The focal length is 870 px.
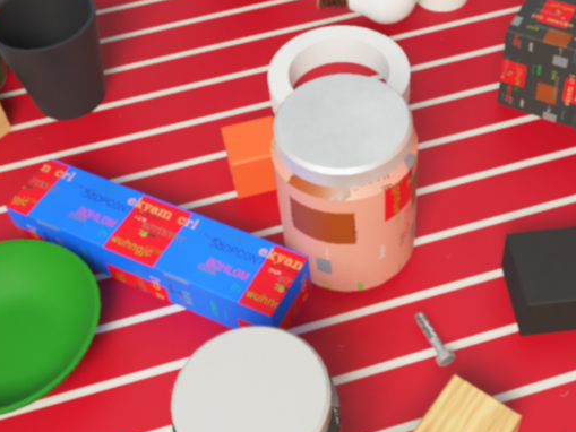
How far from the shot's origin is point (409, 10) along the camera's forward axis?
68.5 cm

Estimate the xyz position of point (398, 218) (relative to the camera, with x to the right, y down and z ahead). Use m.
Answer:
(0.064, 0.002, 0.505)

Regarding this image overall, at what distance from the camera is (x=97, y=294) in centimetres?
52.7

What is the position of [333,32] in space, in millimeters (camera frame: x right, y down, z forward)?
(35, -143, 669)

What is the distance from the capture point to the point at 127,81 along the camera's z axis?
0.689 m

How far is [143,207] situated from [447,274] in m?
0.198

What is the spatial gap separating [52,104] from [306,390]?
35.2cm

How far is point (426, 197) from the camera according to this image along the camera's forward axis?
590mm

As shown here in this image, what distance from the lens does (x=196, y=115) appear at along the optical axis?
65.9 cm

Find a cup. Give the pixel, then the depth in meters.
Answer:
(58,68), 0.618 meters

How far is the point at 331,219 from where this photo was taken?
48.8cm

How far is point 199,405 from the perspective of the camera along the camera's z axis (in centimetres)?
39.7

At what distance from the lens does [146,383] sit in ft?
1.717

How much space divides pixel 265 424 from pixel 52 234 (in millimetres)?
241
